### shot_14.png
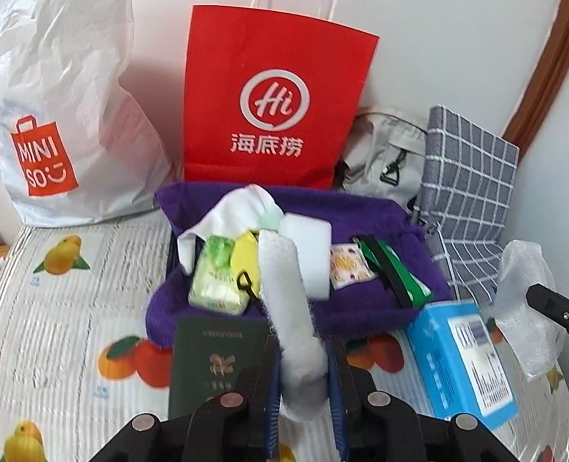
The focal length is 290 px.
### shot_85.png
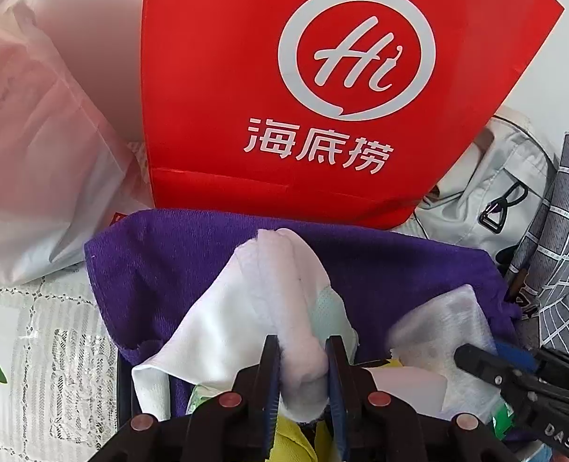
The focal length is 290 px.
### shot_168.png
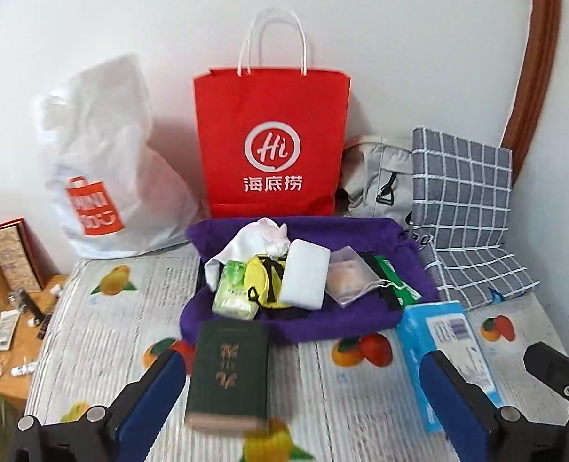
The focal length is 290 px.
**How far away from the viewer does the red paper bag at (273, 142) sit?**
432mm

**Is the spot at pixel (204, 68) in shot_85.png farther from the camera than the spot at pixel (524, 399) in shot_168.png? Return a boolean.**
False

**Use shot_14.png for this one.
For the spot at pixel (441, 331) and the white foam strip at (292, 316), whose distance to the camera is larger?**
The spot at pixel (441, 331)

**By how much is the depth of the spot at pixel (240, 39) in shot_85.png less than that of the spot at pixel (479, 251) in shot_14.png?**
335mm

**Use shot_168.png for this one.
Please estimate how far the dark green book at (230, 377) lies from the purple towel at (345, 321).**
159mm

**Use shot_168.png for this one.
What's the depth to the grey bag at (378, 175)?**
505mm

